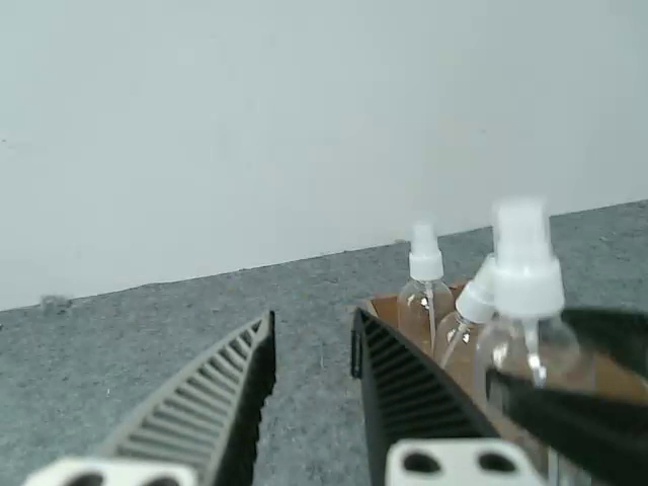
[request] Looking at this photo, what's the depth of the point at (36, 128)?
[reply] 47.2 centimetres or so.
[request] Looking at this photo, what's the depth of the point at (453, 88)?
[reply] 47.4 centimetres or so.
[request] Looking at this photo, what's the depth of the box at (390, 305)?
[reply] 37.8 centimetres or so.
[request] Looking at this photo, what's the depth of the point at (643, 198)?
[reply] 57.0 centimetres or so.
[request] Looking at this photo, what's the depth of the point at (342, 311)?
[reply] 42.5 centimetres or so.
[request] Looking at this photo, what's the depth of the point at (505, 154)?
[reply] 51.6 centimetres or so.
